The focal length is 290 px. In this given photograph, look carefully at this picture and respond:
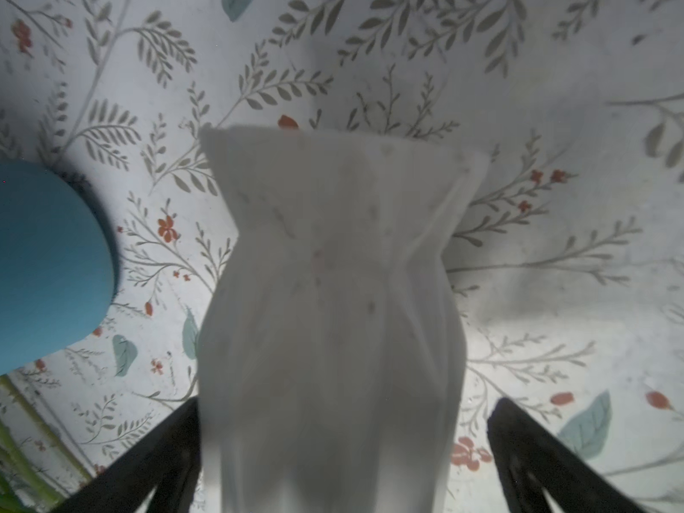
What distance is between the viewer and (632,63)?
83 mm

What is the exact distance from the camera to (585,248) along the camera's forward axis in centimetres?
10.0

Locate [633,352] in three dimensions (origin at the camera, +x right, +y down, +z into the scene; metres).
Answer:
(0.109, 0.034, 0.104)

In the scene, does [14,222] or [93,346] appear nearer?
[14,222]

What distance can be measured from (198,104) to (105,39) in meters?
0.054

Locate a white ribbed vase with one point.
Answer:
[336,266]

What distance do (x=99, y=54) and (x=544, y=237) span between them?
0.683ft

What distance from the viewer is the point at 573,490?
0.060 meters

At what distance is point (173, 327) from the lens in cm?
17.1

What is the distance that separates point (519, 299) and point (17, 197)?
22.0 cm

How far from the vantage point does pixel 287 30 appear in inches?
4.32

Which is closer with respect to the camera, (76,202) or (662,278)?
(662,278)

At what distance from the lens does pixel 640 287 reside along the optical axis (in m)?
0.098

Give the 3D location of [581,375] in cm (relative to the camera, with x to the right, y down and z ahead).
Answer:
(9.5, 4.4, 11.2)

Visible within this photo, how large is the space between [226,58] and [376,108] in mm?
67

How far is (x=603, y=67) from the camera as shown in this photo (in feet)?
0.281

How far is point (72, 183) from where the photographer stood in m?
0.163
